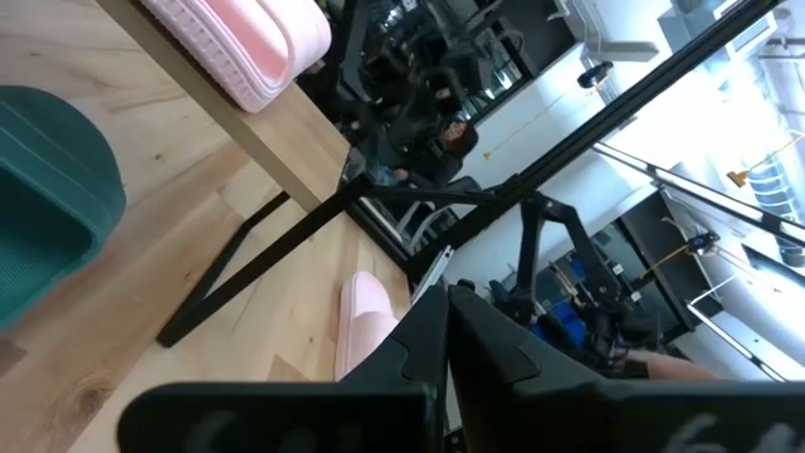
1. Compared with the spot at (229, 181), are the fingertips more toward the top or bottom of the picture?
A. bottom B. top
A
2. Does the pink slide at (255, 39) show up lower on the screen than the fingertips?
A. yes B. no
B
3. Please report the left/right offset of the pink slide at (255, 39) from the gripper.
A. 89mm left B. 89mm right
A
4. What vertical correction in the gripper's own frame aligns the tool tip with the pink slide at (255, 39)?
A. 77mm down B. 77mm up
B
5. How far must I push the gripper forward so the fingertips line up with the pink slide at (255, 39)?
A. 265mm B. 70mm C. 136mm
C
